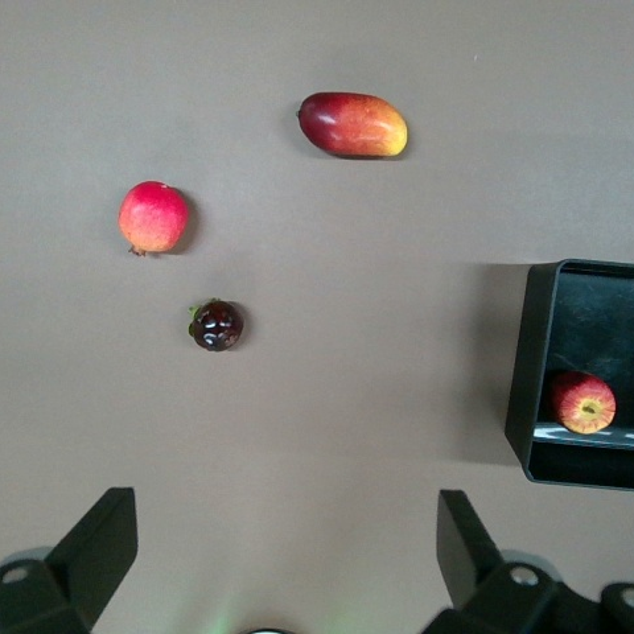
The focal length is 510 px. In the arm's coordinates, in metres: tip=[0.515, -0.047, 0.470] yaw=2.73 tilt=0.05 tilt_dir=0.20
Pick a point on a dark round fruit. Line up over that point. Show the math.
Dark round fruit: at (218, 326)
Spot straight below the gripper: (327, 327)
Offset right in the picture ~ -0.125 m
Offset up in the picture ~ 0.009 m
Picture right, in the arm's axes = (cos(yaw), sin(yaw)) = (cos(2.73), sin(2.73)) = (-0.916, 0.400)
Picture up, in the arm's axes = (-sin(yaw), cos(yaw)) = (-0.400, -0.916)
Move = offset right * picture right + offset up * picture up = -0.125 * (-0.916, 0.400) + 0.009 * (-0.400, -0.916) = (0.111, -0.058) m
Goal = tip + move = (0.515, -0.047) + (0.111, -0.058) = (0.626, -0.105) m
Length of the move = sqrt(0.111**2 + (-0.058)**2) = 0.125 m
Lined up already (within 0.02 m)? 0.125 >= 0.02, so no
